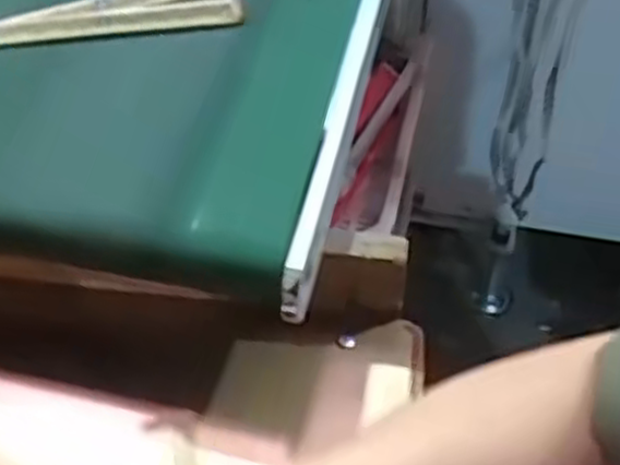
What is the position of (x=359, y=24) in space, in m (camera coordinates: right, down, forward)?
(0.042, -0.176, 0.683)

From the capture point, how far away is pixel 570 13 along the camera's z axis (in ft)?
3.005

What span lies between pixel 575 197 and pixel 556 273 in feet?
0.361

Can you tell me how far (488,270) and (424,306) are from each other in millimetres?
115

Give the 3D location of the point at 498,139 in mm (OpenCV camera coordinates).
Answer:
(237, -119, 1046)

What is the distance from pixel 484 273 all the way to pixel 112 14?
75.0cm

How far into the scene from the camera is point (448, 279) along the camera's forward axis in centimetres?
123.7

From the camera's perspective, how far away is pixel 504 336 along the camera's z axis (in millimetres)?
1210

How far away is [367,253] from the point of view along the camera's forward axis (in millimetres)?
572

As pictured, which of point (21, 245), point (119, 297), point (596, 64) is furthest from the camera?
point (596, 64)

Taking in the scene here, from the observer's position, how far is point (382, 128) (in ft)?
2.806

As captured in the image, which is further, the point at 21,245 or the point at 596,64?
the point at 596,64

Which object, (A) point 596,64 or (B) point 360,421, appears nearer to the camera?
(B) point 360,421

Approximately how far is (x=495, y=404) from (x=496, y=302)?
0.869 metres

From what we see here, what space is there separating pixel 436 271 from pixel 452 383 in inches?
35.11

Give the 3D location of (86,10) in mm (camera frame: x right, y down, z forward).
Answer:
(-188, -187, 665)

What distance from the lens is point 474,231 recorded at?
1.199m

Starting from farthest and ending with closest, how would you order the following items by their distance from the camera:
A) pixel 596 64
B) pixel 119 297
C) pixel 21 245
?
1. pixel 596 64
2. pixel 119 297
3. pixel 21 245

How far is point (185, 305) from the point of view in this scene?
633 millimetres

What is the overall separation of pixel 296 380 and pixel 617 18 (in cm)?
59.3

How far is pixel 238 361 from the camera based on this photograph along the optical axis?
0.603 m

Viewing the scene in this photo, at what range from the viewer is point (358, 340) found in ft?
1.988

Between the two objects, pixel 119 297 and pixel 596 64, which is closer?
pixel 119 297
